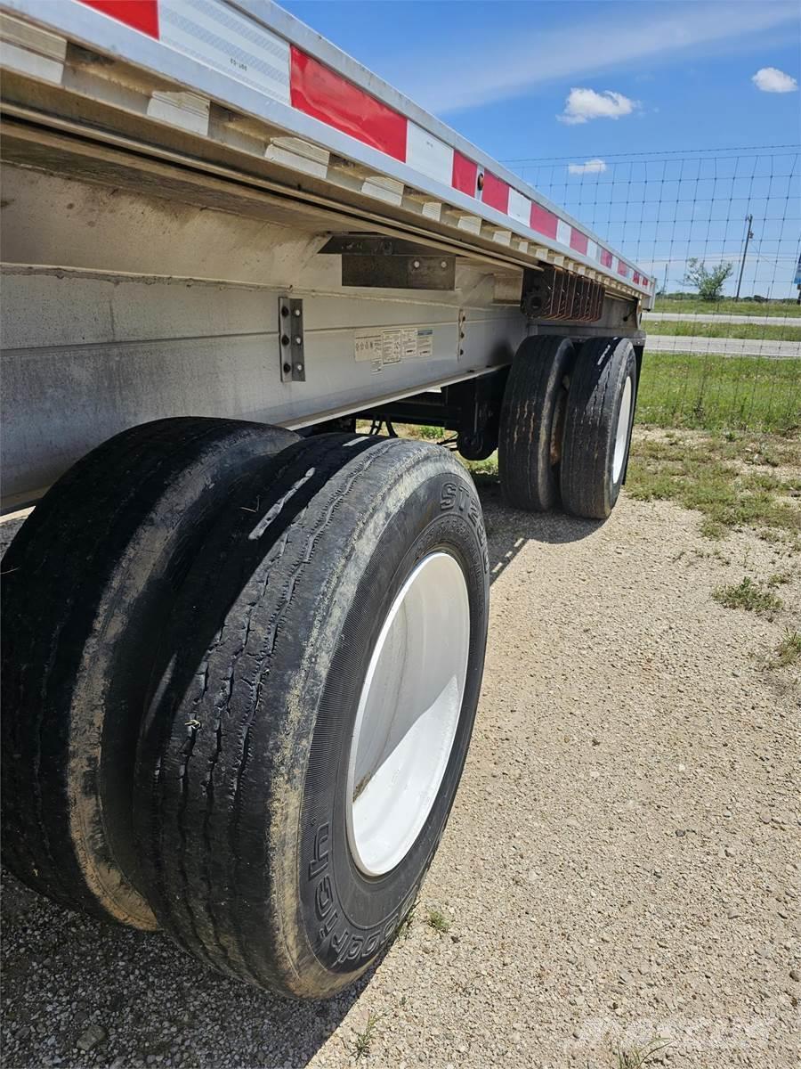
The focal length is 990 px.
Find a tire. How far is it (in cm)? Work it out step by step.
Location: (301, 713)
Endpoints: (241, 978), (374, 439)
Apparent size = √((374 - 241)² + (978 - 439)²) = 555 px
Actual size ≈ 84.2 cm
Depth = focal length · actual size / apparent size = 990 · 84.2 / 555 = 150.2 cm
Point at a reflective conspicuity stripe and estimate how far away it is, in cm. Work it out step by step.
Location: (345, 106)
Endpoints: (290, 69), (405, 146)
Apparent size = √((405 - 290)² + (146 - 69)²) = 138 px
Actual size ≈ 20.1 cm
Depth = focal length · actual size / apparent size = 990 · 20.1 / 138 = 144.2 cm
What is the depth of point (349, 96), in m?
1.45
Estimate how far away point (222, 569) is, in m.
1.52
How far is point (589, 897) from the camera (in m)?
2.11
